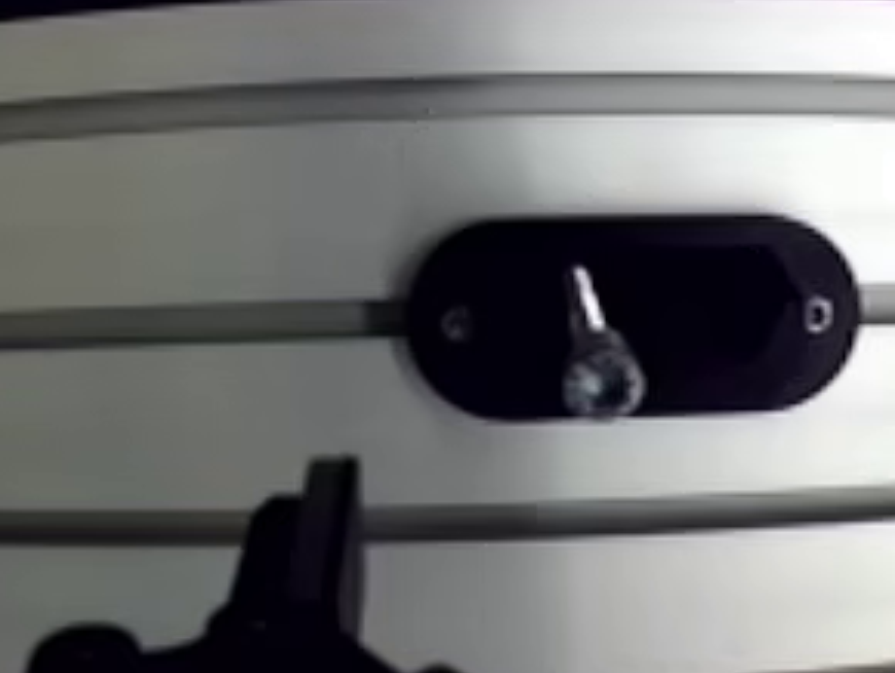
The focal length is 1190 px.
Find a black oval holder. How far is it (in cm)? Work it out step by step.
Pixel: (732, 316)
Endpoints: (400, 323), (859, 308)
Size in the image = sqrt((859 - 400)^2 + (323 - 308)^2) = 459 px
Physical size: about 10.6 cm
Distance = focal length * physical size / size in the image = 1190 * 10.6 / 459 = 27.5 cm
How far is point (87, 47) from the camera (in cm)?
26.0
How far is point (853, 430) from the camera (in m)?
0.278
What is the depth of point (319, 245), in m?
0.269
